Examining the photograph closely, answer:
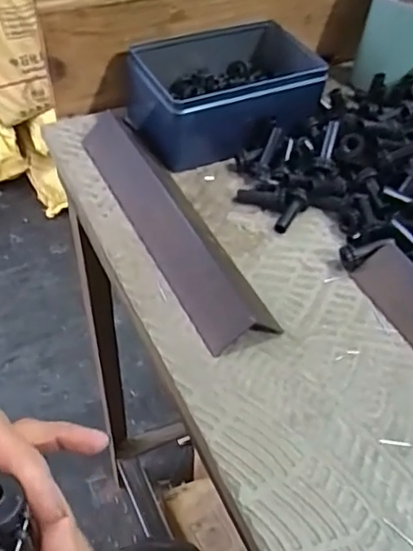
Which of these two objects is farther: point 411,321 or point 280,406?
point 411,321

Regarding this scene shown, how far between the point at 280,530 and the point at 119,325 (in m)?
1.153

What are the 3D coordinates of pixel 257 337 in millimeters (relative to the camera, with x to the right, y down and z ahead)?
(33, 42, 365)

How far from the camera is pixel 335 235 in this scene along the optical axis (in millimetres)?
442

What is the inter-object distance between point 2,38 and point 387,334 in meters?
1.343

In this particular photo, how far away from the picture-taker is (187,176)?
0.474 metres

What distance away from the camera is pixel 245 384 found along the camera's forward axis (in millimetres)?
339

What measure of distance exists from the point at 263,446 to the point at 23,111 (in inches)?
54.86

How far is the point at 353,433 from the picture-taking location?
0.323m

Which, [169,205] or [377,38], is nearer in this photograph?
[169,205]

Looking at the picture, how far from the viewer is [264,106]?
47.2cm

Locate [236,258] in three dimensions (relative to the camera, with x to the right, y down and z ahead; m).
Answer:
(0.021, -0.011, 0.414)

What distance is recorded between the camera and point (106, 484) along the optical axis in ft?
3.564

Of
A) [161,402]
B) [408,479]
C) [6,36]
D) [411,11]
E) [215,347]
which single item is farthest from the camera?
[6,36]

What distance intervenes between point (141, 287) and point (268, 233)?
0.111m

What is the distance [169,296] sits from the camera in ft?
1.255

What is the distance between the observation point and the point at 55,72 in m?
0.486

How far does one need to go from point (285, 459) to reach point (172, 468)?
90.3 cm

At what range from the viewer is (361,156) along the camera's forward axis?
462 millimetres

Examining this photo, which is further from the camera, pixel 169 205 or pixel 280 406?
pixel 169 205

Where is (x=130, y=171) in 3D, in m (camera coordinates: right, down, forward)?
(-0.058, -0.076, 0.435)

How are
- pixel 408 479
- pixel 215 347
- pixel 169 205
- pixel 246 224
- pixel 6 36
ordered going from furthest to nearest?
pixel 6 36, pixel 246 224, pixel 169 205, pixel 215 347, pixel 408 479

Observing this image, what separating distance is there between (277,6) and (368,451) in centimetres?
40.6
